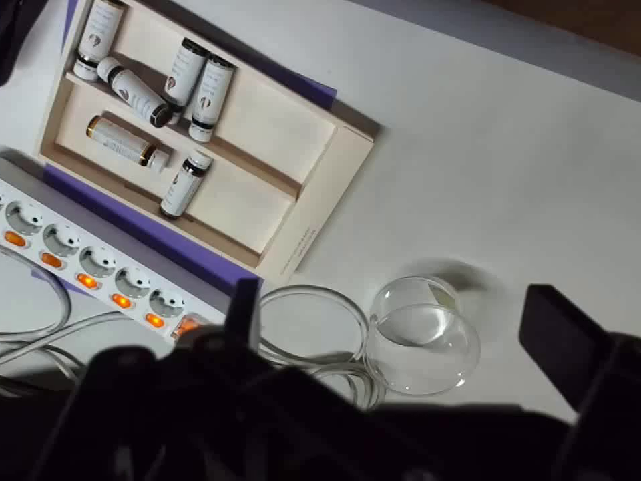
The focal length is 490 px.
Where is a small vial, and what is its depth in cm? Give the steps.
Location: (191, 174)
Edges: (167, 216), (202, 153)
Apparent span = sqrt((202 - 167)^2 + (216 - 153)^2) = 72 px
Physical span: about 7.7 cm
Depth = focal length * physical span / apparent span = 490 * 7.7 / 72 = 52.4 cm
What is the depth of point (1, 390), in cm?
65.4
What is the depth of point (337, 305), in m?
0.567
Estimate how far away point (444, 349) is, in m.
0.570
